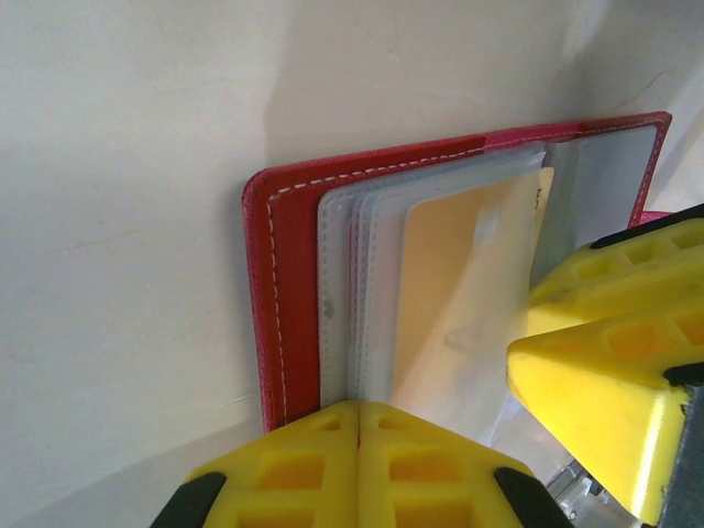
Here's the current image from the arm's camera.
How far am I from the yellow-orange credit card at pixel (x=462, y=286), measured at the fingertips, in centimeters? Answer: It's 3.9 cm.
